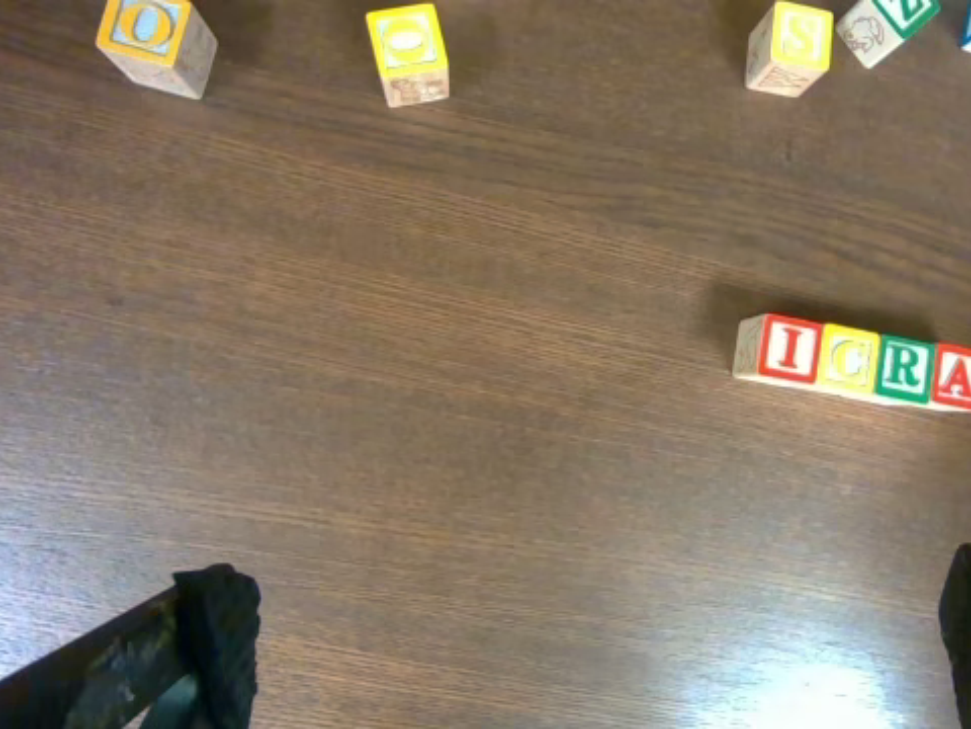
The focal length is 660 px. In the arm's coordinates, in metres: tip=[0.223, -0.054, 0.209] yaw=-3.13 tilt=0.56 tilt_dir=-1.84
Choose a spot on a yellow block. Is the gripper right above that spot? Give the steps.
Yellow block: pixel (850, 345)
Spot straight below the gripper: (496, 471)
Gap right in the picture ≈ 0.166 m
Gap up in the picture ≈ 0.062 m
Picture right, in the arm's axes = (cos(yaw), sin(yaw)) = (cos(-3.13), sin(-3.13)) = (-1.000, -0.012)
Picture up, in the arm's axes = (-sin(yaw), cos(yaw)) = (0.012, -1.000)
Move = gap right × picture right + gap up × picture up = 0.166 × (-1.000, -0.012) + 0.062 × (0.012, -1.000) = (-0.165, -0.064) m
Target = tip + move = (0.223, -0.054) + (-0.165, -0.064) = (0.058, -0.118) m
Length of the move = √((-0.165)² + (-0.064)²) = 0.177 m
Lined up (within 0.02 m)? 0.177 ≥ 0.02, so no
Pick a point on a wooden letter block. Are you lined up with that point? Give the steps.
Wooden letter block: pixel (787, 63)
Spot straight below the gripper: (496, 471)
Gap right in the picture ≈ 0.134 m
Gap up in the picture ≈ 0.197 m
Picture right, in the arm's axes = (cos(yaw), sin(yaw)) = (cos(-3.13), sin(-3.13)) = (-1.000, -0.012)
Picture up, in the arm's axes = (-sin(yaw), cos(yaw)) = (0.012, -1.000)
Move = gap right × picture right + gap up × picture up = 0.134 × (-1.000, -0.012) + 0.197 × (0.012, -1.000) = (-0.132, -0.199) m
Target = tip + move = (0.223, -0.054) + (-0.132, -0.199) = (0.091, -0.253) m
Length of the move = √((-0.132)² + (-0.199)²) = 0.239 m
Lined up (within 0.02 m)? 0.239 ≥ 0.02, so no
